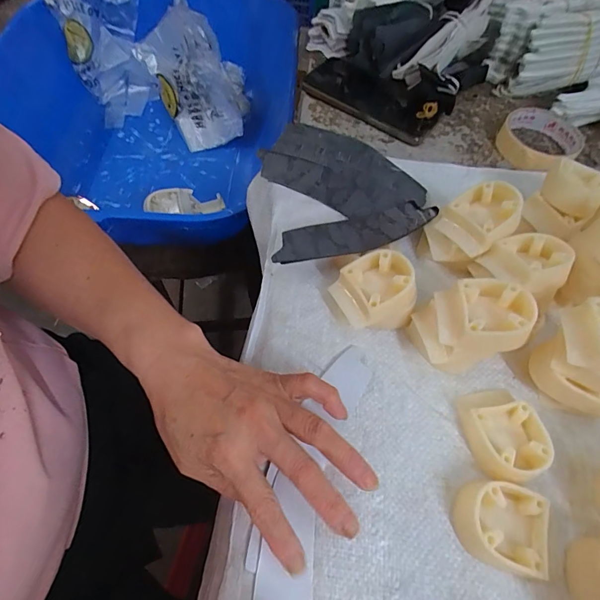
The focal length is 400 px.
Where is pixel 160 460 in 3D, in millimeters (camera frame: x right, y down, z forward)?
(-143, 164, 404)

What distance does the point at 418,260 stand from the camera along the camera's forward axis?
367 mm

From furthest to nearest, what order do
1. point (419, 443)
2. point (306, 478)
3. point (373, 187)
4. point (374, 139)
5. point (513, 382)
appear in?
point (374, 139) > point (373, 187) > point (513, 382) > point (419, 443) > point (306, 478)

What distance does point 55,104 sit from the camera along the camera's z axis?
2.579ft

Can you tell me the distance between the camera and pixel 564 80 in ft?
1.700

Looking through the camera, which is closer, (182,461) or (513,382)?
(182,461)

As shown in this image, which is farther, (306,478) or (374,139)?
(374,139)

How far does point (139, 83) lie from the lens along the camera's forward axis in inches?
32.86

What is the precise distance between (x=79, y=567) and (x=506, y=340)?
408mm

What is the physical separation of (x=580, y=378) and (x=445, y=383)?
0.285ft

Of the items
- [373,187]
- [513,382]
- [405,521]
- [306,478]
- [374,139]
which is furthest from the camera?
[374,139]

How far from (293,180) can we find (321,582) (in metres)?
0.325

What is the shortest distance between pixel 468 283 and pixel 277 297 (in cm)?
14.7

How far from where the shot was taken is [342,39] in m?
0.516

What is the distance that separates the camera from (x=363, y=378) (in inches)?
11.66

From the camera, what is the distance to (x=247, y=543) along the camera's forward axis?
0.786 feet

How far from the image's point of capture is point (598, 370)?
255 mm

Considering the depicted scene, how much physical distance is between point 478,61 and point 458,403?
487 mm

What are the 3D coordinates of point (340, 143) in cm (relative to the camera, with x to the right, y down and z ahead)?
(4.2, -16.1, 40.7)

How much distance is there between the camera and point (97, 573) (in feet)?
1.176

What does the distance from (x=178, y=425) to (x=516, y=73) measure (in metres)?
0.582

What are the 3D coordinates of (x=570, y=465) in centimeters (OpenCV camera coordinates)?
(19.2, 11.7, 28.0)

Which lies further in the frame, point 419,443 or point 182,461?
point 419,443
